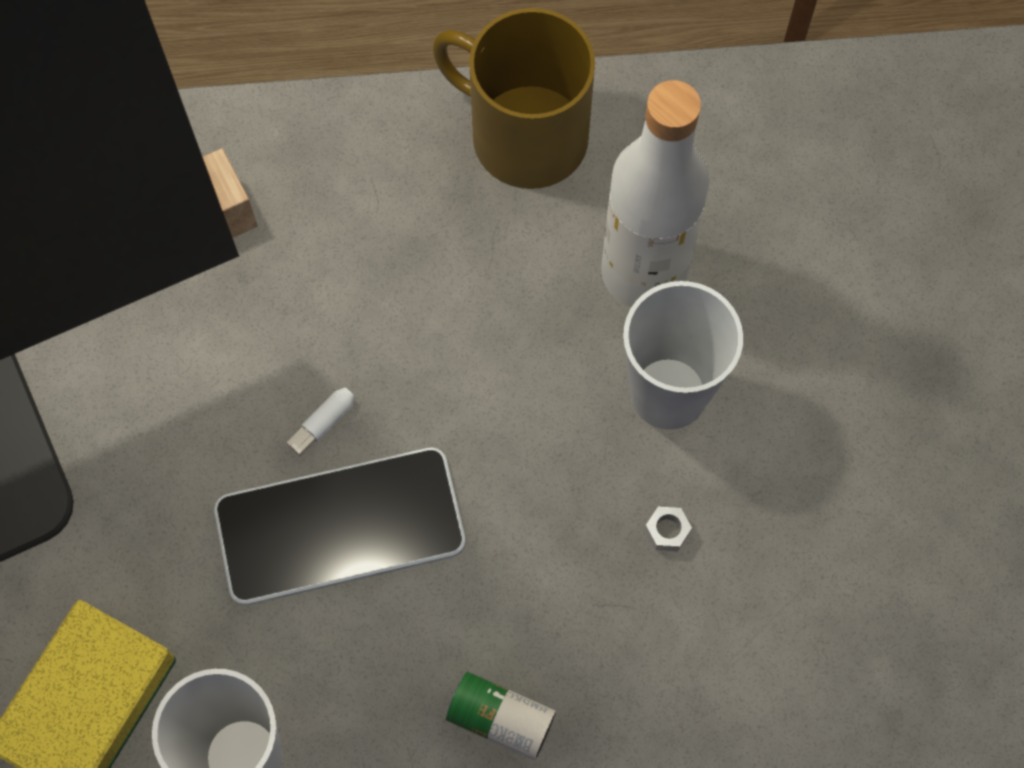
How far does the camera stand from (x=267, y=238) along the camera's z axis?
1181mm

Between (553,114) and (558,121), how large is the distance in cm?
1.2

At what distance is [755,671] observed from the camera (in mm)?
1078

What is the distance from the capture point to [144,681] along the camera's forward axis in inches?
41.14

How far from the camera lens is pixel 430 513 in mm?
1105

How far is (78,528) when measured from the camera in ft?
3.64

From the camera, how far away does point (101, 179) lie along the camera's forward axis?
0.91 m

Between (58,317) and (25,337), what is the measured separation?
0.079ft

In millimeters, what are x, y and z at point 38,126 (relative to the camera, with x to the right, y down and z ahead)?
(-234, -127, 836)

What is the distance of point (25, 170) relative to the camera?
0.86 m

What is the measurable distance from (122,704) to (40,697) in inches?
2.01

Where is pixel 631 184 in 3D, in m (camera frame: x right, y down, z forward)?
(0.072, -0.120, 1.022)

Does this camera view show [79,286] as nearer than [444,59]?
Yes

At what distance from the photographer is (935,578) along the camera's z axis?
1098mm

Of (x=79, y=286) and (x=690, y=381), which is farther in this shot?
(x=690, y=381)

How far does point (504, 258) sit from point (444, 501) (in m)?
0.18

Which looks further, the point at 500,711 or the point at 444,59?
the point at 444,59
